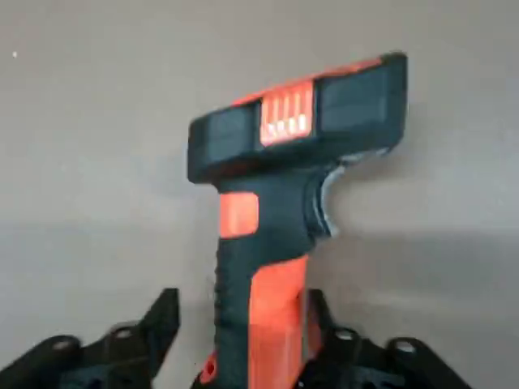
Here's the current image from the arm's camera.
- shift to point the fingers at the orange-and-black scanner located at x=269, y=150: right by 12 millimeters; up by 73 millimeters
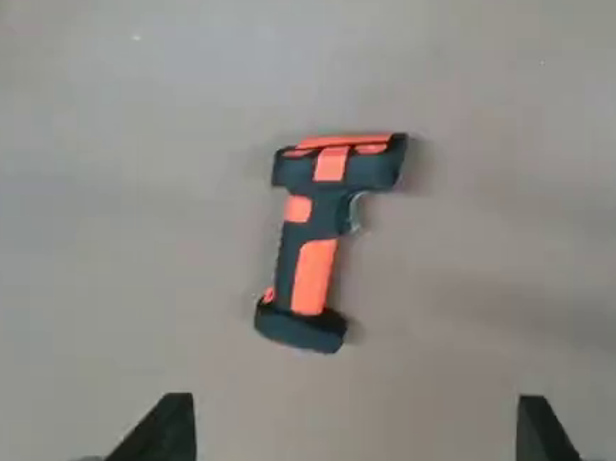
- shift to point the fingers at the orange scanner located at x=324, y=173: left by 45 millimeters; up by 56 millimeters
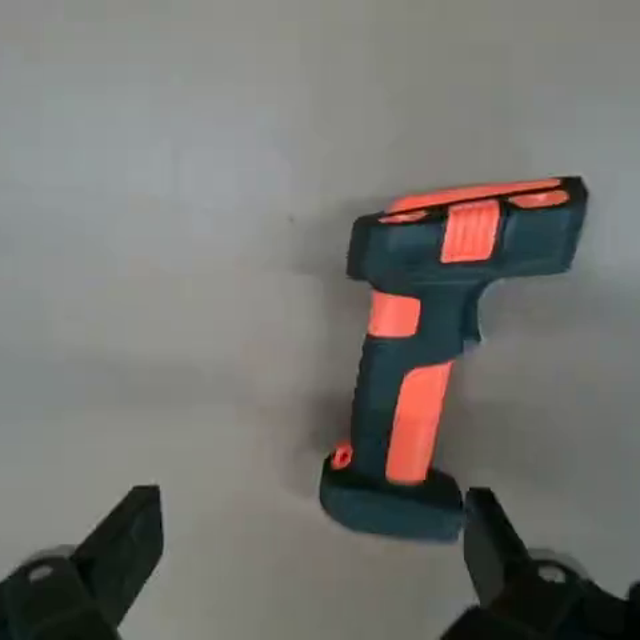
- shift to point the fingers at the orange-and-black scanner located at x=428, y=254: right by 42 millimeters; up by 73 millimeters
